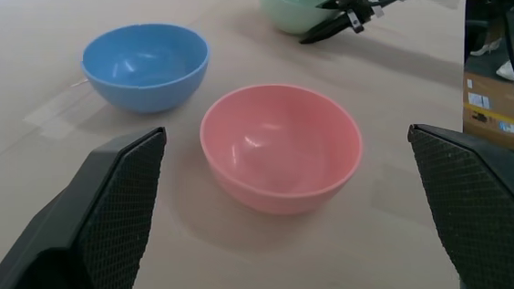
Reply with right or left: which side of the blue bowl near (x=144, y=67) is the small round salmon-pink plastic bowl near (x=282, y=148) on in the image?
Answer: Right.
Which way in the image, up or down, should the robot move the small round salmon-pink plastic bowl near (x=282, y=148) to put it at the blue bowl near (x=144, y=67)?
Answer: Up.
Quick one: the blue bowl near (x=144, y=67) narrower than 7.1 centimeters? Yes or no?
Answer: No.
